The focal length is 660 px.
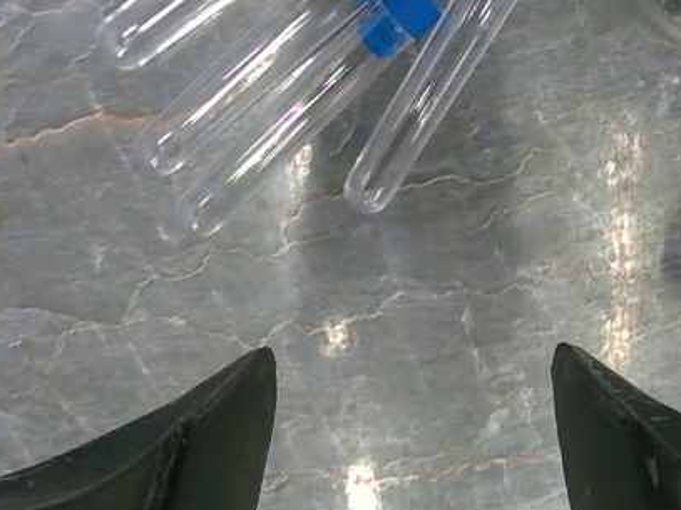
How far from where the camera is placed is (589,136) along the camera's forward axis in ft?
0.522

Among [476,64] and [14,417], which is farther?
[14,417]

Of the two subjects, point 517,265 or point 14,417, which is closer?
point 517,265

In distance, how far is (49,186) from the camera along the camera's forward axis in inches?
7.30

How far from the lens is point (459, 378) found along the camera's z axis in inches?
7.40

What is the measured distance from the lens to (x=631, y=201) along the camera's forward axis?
163 mm

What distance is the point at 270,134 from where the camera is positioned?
171mm

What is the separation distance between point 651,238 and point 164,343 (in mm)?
140

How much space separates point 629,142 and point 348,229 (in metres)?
0.076

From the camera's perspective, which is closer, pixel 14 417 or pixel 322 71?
pixel 322 71

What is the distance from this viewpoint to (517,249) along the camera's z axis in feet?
0.564

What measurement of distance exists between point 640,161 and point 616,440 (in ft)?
0.293

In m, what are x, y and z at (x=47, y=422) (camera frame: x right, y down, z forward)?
(-0.091, 0.053, 0.214)

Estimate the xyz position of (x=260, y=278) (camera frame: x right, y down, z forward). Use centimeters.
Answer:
(-2.2, 0.7, 18.6)

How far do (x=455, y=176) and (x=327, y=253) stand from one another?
41mm

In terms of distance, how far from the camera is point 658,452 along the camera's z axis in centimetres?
8.2

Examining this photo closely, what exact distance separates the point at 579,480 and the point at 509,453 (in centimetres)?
7.8

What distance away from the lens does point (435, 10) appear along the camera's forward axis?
15.1cm

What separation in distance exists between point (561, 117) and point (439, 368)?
78mm

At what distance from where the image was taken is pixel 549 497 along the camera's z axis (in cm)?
19.8

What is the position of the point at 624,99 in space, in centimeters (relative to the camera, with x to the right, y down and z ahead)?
(7.0, -3.8, 15.5)

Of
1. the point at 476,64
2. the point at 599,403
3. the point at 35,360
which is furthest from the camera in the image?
the point at 35,360

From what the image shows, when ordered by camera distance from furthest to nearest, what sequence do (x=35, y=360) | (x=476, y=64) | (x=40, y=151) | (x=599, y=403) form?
(x=35, y=360) → (x=40, y=151) → (x=476, y=64) → (x=599, y=403)
